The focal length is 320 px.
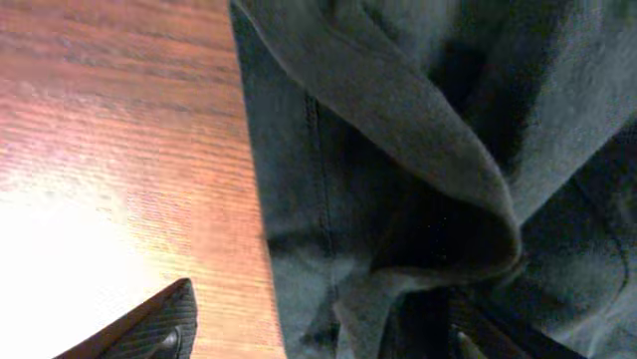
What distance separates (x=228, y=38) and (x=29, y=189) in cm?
8.5

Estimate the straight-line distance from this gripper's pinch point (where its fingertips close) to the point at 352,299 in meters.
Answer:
0.04

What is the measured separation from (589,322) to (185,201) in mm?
170

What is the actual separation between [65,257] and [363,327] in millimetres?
112

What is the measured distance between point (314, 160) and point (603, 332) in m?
0.15

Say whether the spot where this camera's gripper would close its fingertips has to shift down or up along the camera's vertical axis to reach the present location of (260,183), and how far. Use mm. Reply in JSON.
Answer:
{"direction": "up", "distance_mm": 32}

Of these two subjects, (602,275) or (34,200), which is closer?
(34,200)

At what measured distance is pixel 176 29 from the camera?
10.2cm

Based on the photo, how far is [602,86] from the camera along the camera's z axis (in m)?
0.11

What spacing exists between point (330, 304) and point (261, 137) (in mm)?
70

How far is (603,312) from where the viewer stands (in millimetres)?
133

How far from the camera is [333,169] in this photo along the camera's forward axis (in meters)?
0.12

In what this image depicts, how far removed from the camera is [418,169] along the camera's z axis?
0.12 m

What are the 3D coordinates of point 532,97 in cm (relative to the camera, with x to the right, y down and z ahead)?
(7.3, -2.9, 11.0)

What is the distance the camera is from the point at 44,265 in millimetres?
115

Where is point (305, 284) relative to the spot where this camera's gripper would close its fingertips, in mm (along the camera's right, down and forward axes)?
(-5, 7, 30)

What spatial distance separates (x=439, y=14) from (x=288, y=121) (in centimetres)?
6.1

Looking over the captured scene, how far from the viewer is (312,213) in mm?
119

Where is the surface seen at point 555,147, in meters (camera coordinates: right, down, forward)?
(0.086, -0.012, 0.116)

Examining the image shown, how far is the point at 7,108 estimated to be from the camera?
10.2 centimetres

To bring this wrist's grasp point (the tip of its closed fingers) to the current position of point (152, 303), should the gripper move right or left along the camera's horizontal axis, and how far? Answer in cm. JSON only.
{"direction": "left", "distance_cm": 3.8}

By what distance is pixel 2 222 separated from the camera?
0.11 meters

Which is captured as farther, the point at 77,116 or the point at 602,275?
the point at 602,275

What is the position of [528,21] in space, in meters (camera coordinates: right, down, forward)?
(0.069, -0.053, 0.106)
